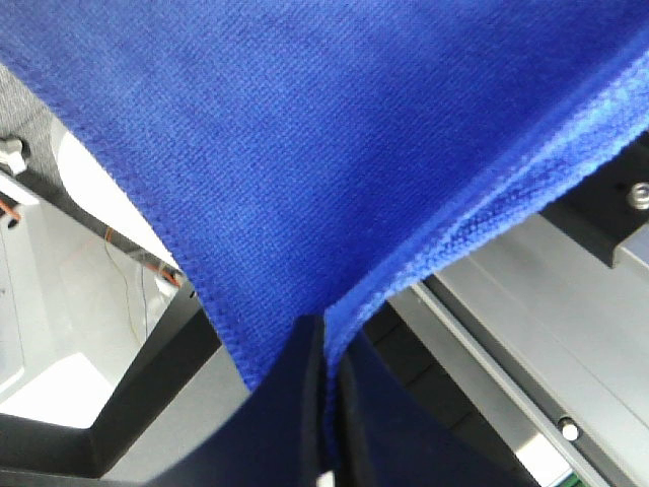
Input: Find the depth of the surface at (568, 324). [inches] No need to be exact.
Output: ~12 in.
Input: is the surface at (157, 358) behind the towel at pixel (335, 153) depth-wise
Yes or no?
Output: Yes.
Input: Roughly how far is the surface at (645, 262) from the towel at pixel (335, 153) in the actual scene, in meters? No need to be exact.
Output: ~0.14 m.
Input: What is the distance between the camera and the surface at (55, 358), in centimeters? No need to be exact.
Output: ~68 cm.
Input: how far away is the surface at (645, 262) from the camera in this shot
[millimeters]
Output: ~196 mm.
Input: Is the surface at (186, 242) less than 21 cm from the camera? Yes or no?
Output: Yes.
